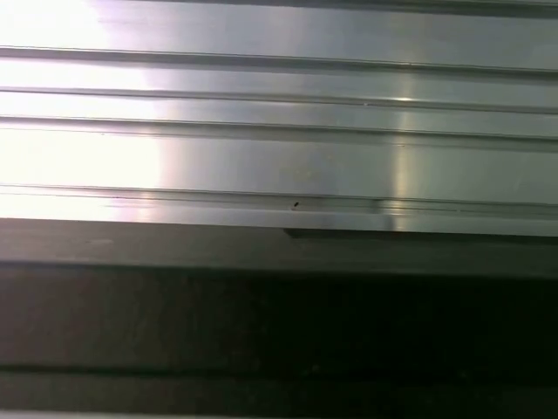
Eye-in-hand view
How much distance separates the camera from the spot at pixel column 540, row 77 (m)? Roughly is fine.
0.20

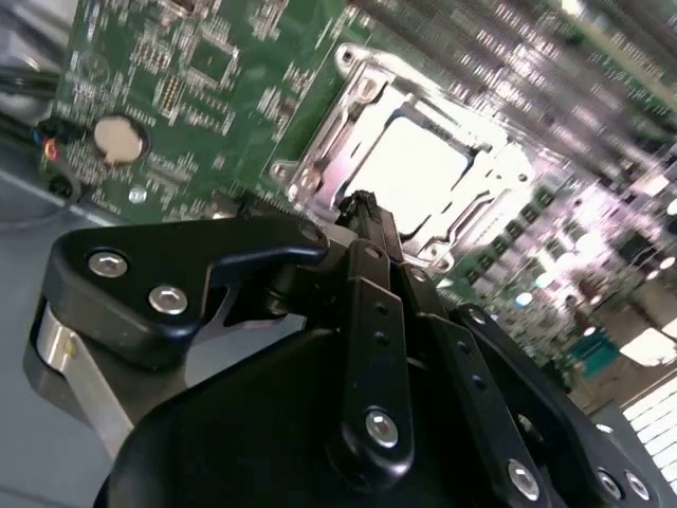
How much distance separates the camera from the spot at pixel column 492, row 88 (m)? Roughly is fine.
0.17

